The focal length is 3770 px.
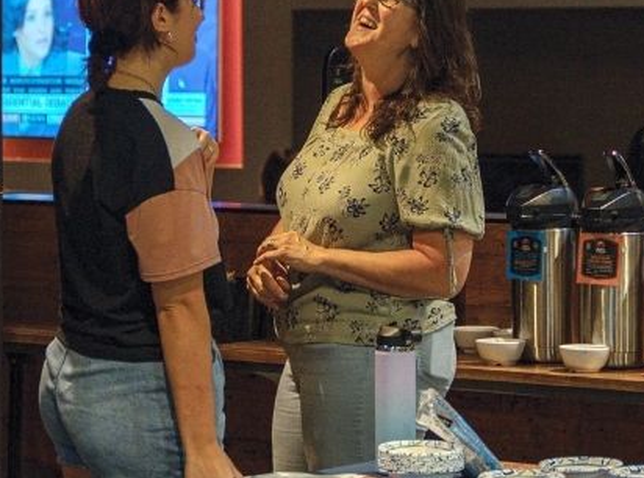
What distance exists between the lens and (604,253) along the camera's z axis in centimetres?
879

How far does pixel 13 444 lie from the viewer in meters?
10.4

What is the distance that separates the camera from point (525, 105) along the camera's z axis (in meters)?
18.1

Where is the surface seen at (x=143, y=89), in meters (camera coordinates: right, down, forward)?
(-0.28, -0.23, 5.79)

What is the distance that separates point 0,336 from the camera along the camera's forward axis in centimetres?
788

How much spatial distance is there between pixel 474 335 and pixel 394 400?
290cm

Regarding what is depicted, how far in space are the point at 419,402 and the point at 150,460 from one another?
2.70 feet

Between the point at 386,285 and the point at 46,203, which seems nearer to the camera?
the point at 386,285

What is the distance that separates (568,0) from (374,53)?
12.0m

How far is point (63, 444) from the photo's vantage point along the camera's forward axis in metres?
5.95

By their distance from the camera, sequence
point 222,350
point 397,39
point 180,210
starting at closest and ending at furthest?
1. point 180,210
2. point 397,39
3. point 222,350

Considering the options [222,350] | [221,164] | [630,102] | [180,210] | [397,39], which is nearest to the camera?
[180,210]

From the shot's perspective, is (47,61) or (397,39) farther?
(47,61)

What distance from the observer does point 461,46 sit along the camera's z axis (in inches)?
267

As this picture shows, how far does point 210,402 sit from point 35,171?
16666mm

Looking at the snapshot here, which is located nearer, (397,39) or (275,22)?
(397,39)

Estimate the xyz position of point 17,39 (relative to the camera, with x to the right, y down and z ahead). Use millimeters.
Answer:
(-1820, -1193, 22526)

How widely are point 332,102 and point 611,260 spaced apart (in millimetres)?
1788

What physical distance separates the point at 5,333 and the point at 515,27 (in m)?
8.11

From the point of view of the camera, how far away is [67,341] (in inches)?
229

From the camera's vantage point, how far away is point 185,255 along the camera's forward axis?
5620mm

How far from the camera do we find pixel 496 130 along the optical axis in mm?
18214

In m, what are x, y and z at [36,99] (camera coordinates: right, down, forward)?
(-1.70, -0.83, 22.37)
